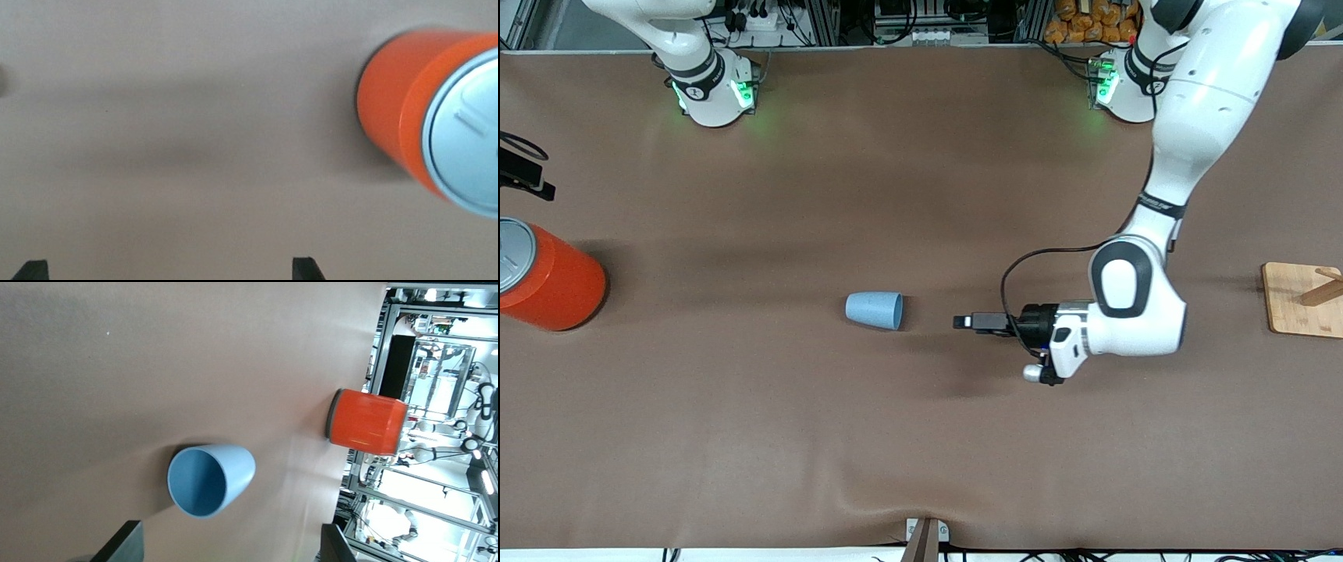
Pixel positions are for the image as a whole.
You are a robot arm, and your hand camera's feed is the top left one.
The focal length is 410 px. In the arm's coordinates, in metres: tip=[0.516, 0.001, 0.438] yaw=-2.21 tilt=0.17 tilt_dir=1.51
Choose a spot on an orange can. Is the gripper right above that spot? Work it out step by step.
Orange can: at (452, 125)
Going straight down, the gripper lands at: (231, 92)
Offset right in the picture ≈ 0.214 m
Offset up in the picture ≈ 0.002 m
Picture right, in the arm's axes = (cos(yaw), sin(yaw)) = (cos(-2.21), sin(-2.21)) = (-0.597, -0.803)
Picture up, in the arm's axes = (-sin(yaw), cos(yaw)) = (0.803, -0.597)
Move = offset right × picture right + offset up × picture up = 0.214 × (-0.597, -0.803) + 0.002 × (0.803, -0.597) = (-0.126, -0.173) m
Goal = tip + move = (0.516, 0.001) + (-0.126, -0.173) = (0.390, -0.172) m
Length of the move = √((-0.126)² + (-0.173)²) = 0.214 m
Lined up (within 0.02 m)? 0.214 ≥ 0.02, so no
